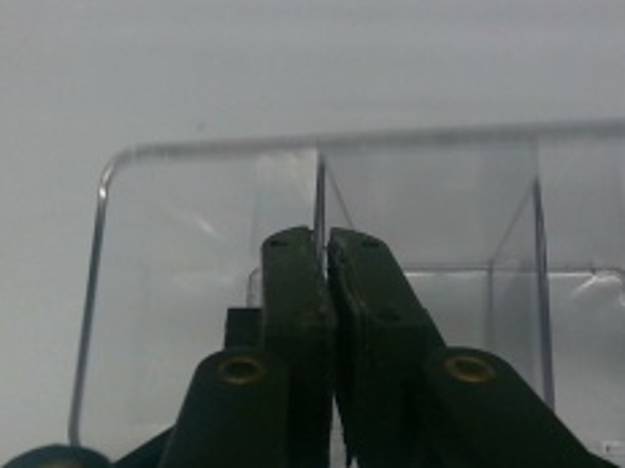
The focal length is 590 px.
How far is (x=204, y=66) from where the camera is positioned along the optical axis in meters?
0.23

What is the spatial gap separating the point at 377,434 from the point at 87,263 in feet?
0.56

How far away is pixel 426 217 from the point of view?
0.20 m

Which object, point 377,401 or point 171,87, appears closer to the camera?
point 377,401

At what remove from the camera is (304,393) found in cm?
7.9

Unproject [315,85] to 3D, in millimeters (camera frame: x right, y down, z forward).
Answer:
(1, -55, 219)

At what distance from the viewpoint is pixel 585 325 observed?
0.614 ft

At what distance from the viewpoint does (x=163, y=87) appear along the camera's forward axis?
0.758 feet

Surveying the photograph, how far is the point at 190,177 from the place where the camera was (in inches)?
8.69

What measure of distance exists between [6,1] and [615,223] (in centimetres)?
26.2

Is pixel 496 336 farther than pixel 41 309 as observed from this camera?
No

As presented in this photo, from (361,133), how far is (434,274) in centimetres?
5.5

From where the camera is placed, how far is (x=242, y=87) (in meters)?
0.22

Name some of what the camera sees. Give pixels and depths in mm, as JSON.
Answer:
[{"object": "holder", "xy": [209, 215], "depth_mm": 216}]

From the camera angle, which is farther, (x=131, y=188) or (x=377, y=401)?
(x=131, y=188)

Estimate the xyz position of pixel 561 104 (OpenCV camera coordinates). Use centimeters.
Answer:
(8.1, -4.3, 20.0)

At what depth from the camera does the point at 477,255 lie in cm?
20.1

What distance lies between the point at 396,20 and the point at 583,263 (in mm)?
106
